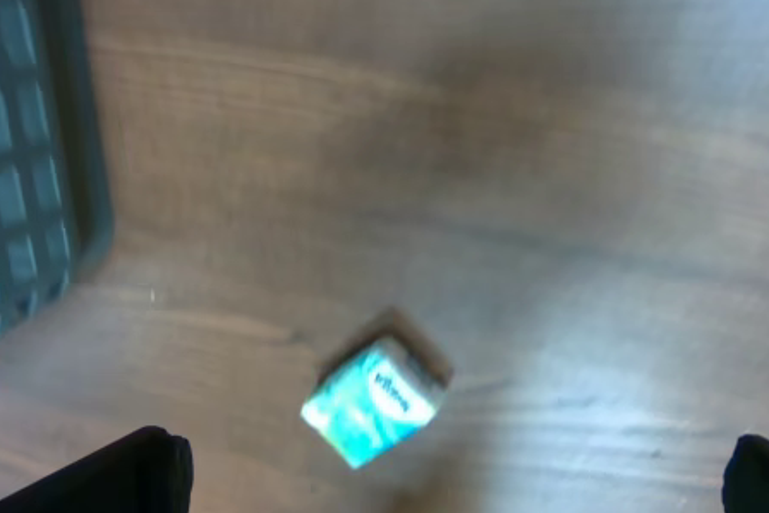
1 inch of clearance, enough for the teal tissue packet? Return a boolean.
False

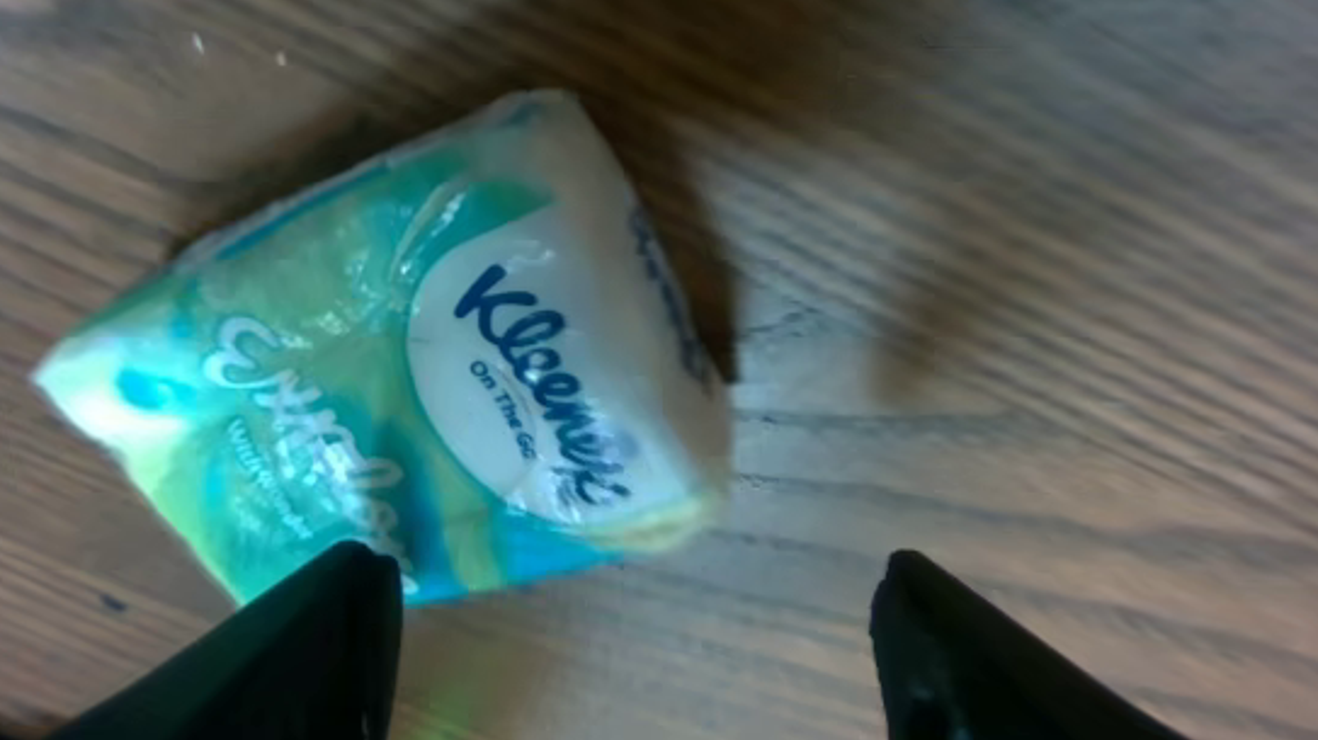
5.2 inches of clearance, enough for the Kleenex pack? Return a boolean.
True

